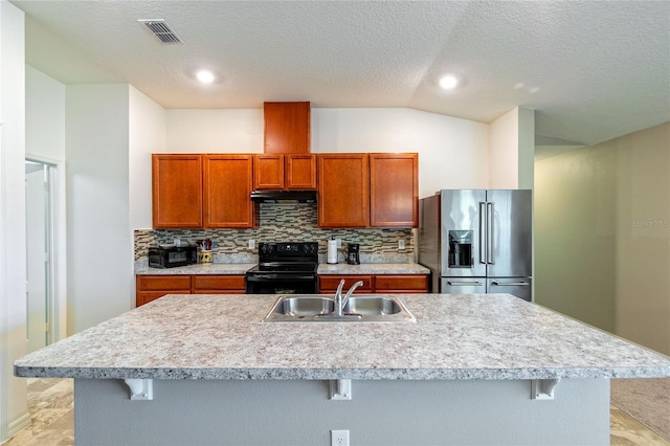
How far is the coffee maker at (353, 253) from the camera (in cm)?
377.1
